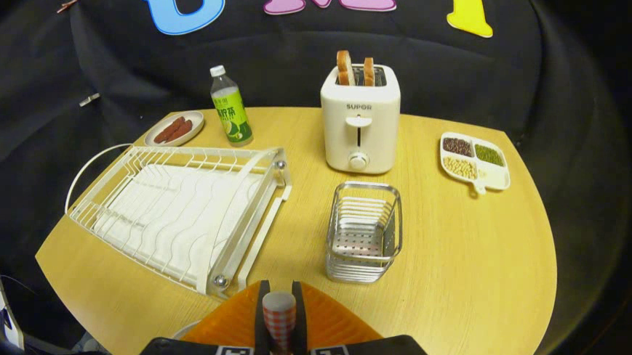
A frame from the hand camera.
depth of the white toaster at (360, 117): 33.3 cm
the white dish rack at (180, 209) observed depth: 37.4 cm
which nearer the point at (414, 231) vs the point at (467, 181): the point at (414, 231)
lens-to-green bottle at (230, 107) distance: 44.5 cm
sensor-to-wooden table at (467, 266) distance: 25.8 cm
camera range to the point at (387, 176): 41.4 cm
